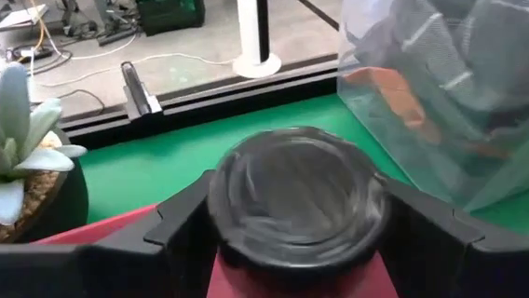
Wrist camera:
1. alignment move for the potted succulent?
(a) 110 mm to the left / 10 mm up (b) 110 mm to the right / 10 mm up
a
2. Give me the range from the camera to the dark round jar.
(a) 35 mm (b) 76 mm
b
